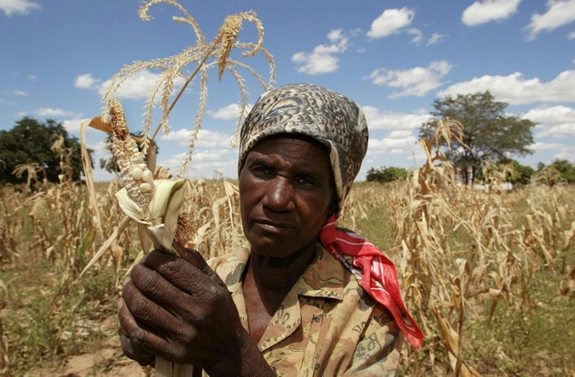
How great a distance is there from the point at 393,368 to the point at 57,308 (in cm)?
449

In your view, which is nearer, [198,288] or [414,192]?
[198,288]

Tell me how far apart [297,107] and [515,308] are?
14.1 ft

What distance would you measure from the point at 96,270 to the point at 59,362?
7.22ft

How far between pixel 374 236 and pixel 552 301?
170 inches

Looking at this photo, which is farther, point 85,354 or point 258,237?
point 85,354

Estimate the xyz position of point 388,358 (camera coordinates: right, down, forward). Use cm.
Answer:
(33, 56, 129)

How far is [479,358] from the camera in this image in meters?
3.66

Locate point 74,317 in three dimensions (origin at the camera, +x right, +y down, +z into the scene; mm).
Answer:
(-2383, 1448, 4363)

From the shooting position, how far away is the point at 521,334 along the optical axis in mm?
3938

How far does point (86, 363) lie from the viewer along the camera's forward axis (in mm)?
3619

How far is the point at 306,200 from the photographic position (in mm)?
1269

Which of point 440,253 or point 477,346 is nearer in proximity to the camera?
point 440,253

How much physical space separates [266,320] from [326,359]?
0.88 feet

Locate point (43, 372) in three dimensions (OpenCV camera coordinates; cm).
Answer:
(-217, 163, 346)

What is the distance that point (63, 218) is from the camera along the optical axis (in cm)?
597

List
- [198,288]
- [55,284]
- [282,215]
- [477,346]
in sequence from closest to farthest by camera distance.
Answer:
[198,288] → [282,215] → [477,346] → [55,284]

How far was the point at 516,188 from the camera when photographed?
2377cm

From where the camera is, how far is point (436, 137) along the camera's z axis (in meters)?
2.50

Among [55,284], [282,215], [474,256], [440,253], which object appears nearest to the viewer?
[282,215]

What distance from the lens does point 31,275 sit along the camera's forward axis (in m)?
5.87

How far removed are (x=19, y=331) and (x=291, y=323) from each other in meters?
3.92

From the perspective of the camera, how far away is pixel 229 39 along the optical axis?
102cm
